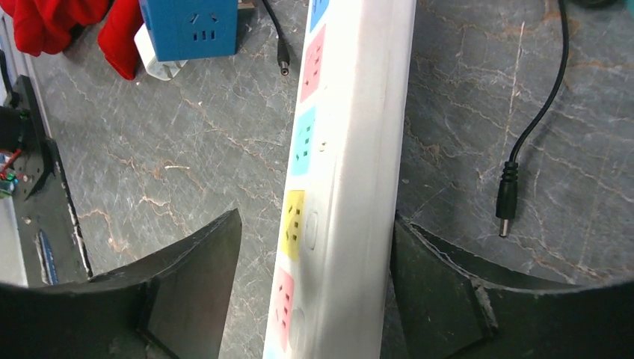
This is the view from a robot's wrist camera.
Q1. Tell me the sideways distance I'd have to cover to line up with the black plug at pixel (507, 191).
A1. 89 millimeters to the right

Q2. The black plug at pixel (507, 191): how far in front of the fingers, along the direction the hand points?
A2. about 7 millimeters

